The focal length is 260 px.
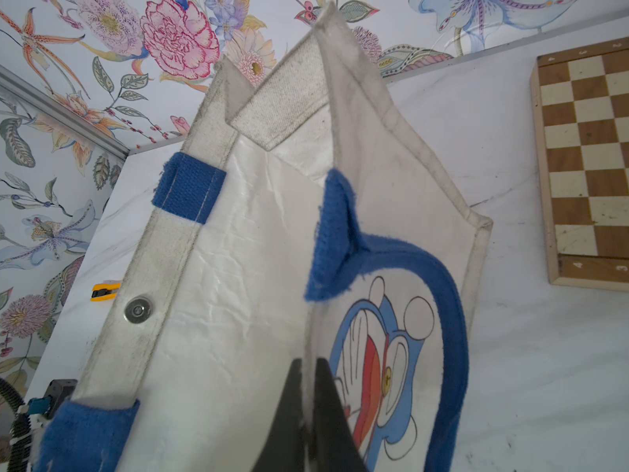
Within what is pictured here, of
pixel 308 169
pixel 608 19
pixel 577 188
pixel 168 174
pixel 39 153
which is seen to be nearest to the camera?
pixel 168 174

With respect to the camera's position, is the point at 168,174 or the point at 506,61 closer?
the point at 168,174

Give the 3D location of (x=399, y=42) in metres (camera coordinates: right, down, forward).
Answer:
(0.133, -0.284, 0.409)

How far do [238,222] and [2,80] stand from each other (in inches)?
31.55

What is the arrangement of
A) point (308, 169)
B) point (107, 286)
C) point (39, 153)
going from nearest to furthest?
point (308, 169) < point (107, 286) < point (39, 153)

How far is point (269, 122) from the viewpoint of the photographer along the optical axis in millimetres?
158

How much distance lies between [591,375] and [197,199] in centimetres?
33.6

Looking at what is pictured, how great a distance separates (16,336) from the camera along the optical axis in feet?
1.935

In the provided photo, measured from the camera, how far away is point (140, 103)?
0.595 m

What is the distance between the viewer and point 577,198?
0.245 meters

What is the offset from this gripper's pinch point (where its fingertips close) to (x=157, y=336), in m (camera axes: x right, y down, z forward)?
(-0.092, 0.009, 0.060)

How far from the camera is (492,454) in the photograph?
0.237 meters

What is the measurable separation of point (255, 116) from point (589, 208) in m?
0.295

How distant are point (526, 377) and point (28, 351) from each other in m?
0.943

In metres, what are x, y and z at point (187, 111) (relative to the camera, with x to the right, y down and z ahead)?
(-0.297, -0.270, 0.596)

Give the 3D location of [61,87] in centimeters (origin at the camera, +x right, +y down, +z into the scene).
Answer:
(-58.8, -32.2, 58.4)

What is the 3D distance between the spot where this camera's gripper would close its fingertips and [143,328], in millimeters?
114

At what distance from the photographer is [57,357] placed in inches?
21.35

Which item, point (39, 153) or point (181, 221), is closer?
point (181, 221)

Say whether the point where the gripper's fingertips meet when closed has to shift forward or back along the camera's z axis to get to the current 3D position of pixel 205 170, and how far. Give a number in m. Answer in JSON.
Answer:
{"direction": "forward", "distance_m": 0.071}

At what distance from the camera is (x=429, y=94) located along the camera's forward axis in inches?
15.10

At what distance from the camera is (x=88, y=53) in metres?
0.501

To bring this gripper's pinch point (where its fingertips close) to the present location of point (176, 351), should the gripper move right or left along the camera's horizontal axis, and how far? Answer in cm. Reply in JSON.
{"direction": "left", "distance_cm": 8.2}

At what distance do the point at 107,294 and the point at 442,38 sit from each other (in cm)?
74.4

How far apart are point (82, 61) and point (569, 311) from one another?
0.859 metres

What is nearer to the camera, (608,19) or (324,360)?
(324,360)

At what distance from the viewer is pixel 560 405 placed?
0.230 meters
